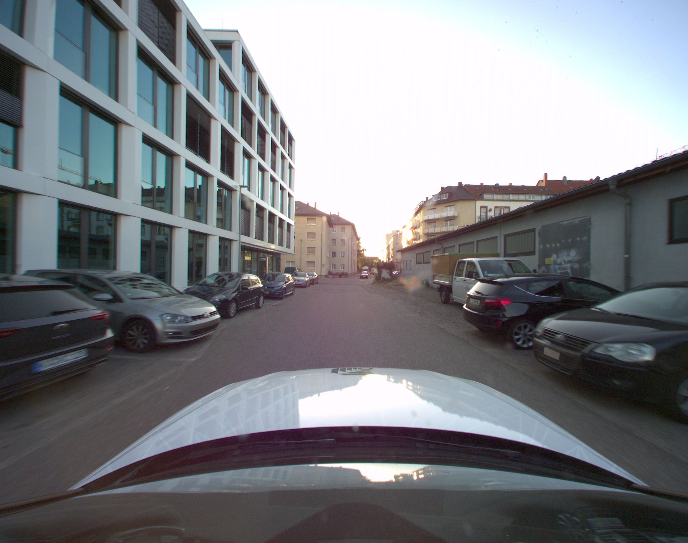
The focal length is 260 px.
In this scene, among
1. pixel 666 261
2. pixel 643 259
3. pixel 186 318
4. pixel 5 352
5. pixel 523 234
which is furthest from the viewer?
pixel 523 234

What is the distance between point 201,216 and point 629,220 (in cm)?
1793

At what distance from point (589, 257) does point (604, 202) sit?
1.57 meters

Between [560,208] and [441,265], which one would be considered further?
[441,265]

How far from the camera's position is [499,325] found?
5069mm

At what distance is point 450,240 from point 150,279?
16363 mm

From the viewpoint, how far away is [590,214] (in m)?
7.69

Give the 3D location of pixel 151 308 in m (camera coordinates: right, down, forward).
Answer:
(-3.86, 0.75, 5.02)

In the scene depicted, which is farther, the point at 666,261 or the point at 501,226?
the point at 501,226

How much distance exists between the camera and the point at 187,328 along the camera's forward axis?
514cm

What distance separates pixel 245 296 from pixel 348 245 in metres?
56.8

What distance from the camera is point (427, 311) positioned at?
9.65 m

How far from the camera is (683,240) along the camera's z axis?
223 inches

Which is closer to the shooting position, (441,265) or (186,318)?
(186,318)

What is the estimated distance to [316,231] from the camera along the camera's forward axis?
4918 cm

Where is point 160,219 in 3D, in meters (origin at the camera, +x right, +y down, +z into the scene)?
(-8.20, -2.19, 11.22)

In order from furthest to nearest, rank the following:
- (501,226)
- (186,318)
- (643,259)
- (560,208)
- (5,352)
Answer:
(501,226)
(560,208)
(643,259)
(186,318)
(5,352)

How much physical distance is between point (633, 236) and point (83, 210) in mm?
16219

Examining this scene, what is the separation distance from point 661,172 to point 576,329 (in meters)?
5.56

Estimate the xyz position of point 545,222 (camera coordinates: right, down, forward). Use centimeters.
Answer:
(718, -172, 939)

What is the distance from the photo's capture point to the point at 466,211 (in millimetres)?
49614

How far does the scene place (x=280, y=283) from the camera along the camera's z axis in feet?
47.4

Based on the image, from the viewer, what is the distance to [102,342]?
3.53 metres
